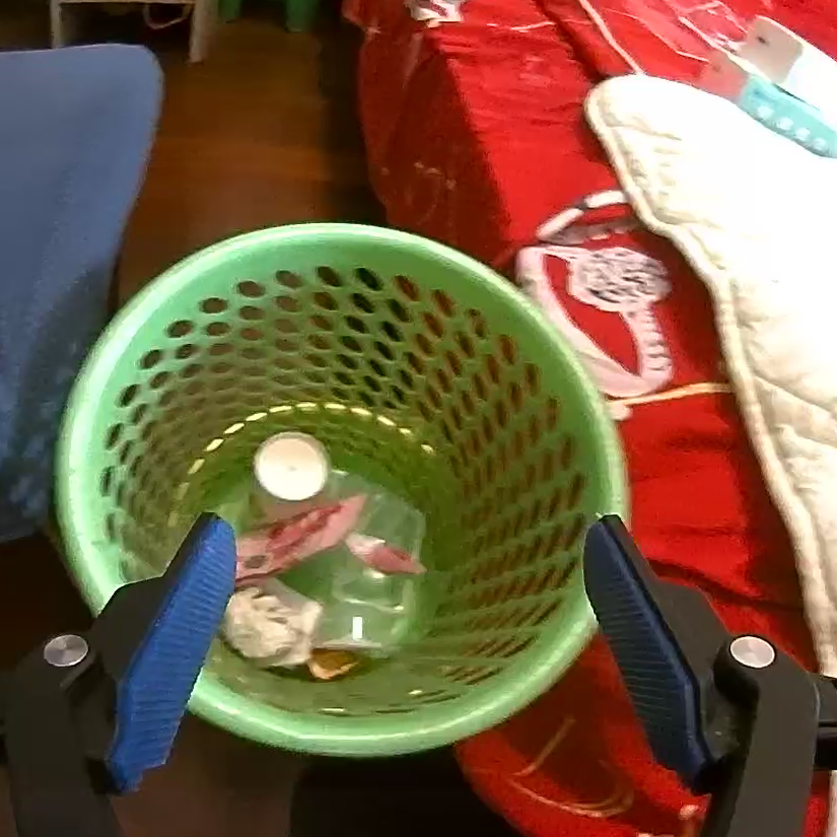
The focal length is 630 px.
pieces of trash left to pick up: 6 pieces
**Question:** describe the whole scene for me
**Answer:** a green basket full of holes sits in the middle with a few bits of rubbish at the bottom, and two blue-padded gripper fingers reach in from the lower edge. on the right there's a bright red patterned cover with a cream quilted piece on top. something blue is on the left, with a dark brown floor behind.

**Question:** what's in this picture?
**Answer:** a robot gripper is over a green basket with some trash in it, next to a red patterned cover with a white quilted item on it.

**Question:** Need the closer of the item seen at (294,469) and the green bin seen at (121,379) to the camera.
**Answer:** The green bin.

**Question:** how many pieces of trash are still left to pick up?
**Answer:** 6 pieces

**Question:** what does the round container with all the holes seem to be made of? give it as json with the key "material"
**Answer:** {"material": "plastic"}

